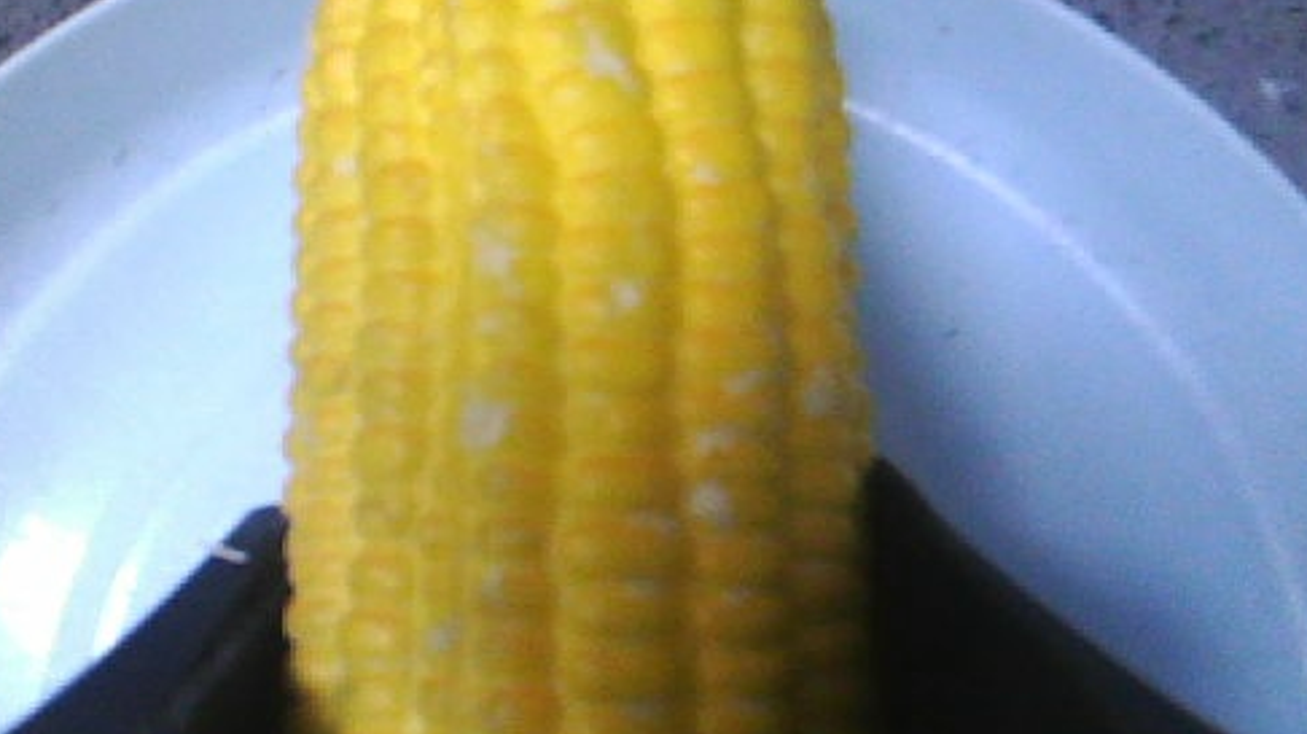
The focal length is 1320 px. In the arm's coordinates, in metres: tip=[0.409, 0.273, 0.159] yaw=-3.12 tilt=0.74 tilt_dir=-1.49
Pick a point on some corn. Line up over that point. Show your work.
Corn: at (576, 439)
Spot straight below the gripper: (593, 595)
Error right in the picture ≈ 0.001 m
Error up in the picture ≈ 0.007 m
Picture right, in the arm's axes = (cos(yaw), sin(yaw)) = (cos(-3.12), sin(-3.12)) = (-1.000, -0.022)
Picture up, in the arm's axes = (-sin(yaw), cos(yaw)) = (0.022, -1.000)
Move = error right × picture right + error up × picture up = 0.001 × (-1.000, -0.022) + 0.007 × (0.022, -1.000) = (-0.001, -0.007) m
New position = tip + move = (0.409, 0.273) + (-0.001, -0.007) = (0.408, 0.266) m
Distance to move = √((-0.001)² + (-0.007)²) = 0.007 m
Already lined up (within 0.02 m)? 0.007 < 0.02, so yes
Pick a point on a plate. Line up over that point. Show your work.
Plate: at (4, 410)
Spot straight below the gripper: (593, 595)
Error right in the picture ≈ -0.067 m
Error up in the picture ≈ 0.024 m
Picture right, in the arm's axes = (cos(yaw), sin(yaw)) = (cos(-3.12), sin(-3.12)) = (-1.000, -0.022)
Picture up, in the arm's axes = (-sin(yaw), cos(yaw)) = (0.022, -1.000)
Move = error right × picture right + error up × picture up = -0.067 × (-1.000, -0.022) + 0.024 × (0.022, -1.000) = (0.068, -0.023) m
New position = tip + move = (0.409, 0.273) + (0.068, -0.023) = (0.477, 0.250) m
Distance to move = √(0.068² + (-0.023)²) = 0.072 m
Already lined up (within 0.02 m)? 0.072 ≥ 0.02, so no
